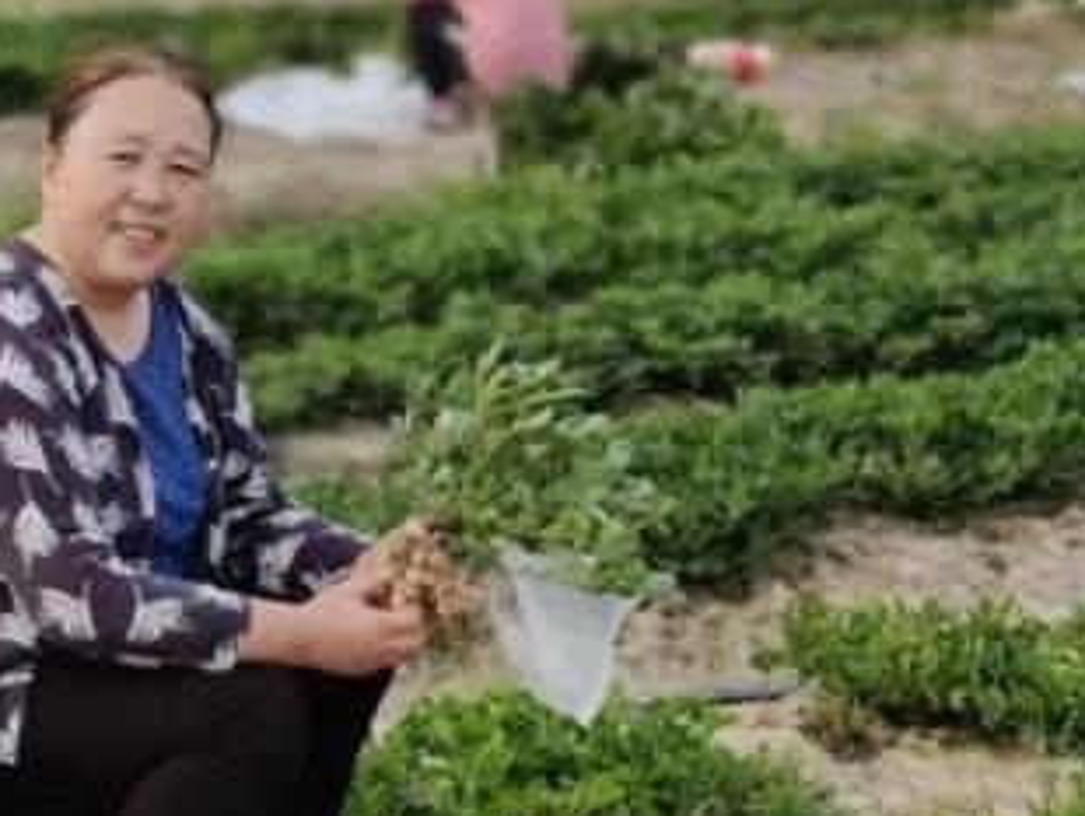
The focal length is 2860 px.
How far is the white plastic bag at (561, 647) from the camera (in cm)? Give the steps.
Edges: (488, 599), (617, 668)
Actual size ~ 18.3 cm
Size in pixels = sqrt((617 - 488)**2 + (668 - 599)**2) = 146 px
Distance = focal length * actual size / size in pixels = 2860 * 18.3 / 146 = 358.5 cm
